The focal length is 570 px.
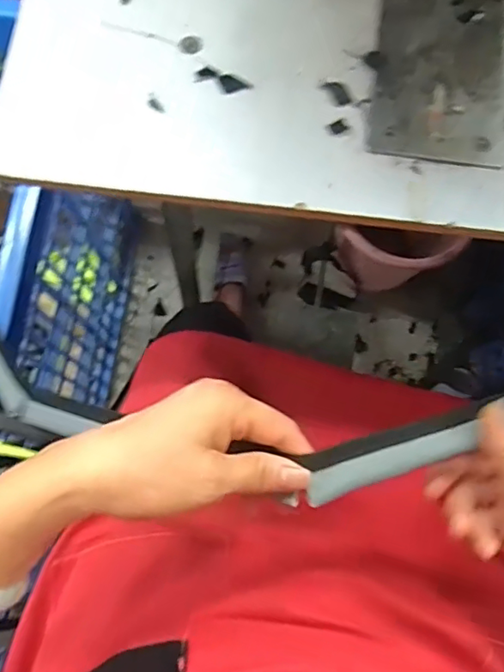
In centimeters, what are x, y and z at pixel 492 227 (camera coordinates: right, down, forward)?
(16.0, -7.2, 37.1)

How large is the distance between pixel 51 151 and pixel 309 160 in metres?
0.17

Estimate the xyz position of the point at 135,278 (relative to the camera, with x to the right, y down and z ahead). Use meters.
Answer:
(-0.220, -0.108, 1.072)

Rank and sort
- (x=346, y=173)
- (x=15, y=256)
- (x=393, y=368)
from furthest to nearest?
(x=393, y=368) > (x=15, y=256) > (x=346, y=173)

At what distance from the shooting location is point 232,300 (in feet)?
3.26

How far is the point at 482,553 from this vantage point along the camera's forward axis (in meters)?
0.35

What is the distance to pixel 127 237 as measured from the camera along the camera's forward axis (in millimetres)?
1073

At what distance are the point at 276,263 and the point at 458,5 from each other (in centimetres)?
69.6

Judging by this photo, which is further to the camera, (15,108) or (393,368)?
(393,368)

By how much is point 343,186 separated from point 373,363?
2.326ft

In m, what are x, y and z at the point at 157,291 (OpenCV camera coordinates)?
(-0.177, -0.084, 1.069)

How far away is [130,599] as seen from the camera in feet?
1.36

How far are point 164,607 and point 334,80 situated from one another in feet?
1.27

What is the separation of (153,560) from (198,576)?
3.8cm

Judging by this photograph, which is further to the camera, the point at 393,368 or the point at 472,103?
the point at 393,368

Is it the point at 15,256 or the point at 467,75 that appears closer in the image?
the point at 467,75

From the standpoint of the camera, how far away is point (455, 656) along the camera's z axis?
1.249 feet

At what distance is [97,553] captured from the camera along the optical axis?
44.7cm

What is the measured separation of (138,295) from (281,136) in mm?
721

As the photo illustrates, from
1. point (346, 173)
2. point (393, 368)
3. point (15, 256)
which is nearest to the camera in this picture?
point (346, 173)

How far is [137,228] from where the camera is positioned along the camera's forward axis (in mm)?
1084

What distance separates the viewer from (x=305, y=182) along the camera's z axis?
0.38 m

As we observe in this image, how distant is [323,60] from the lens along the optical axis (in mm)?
400
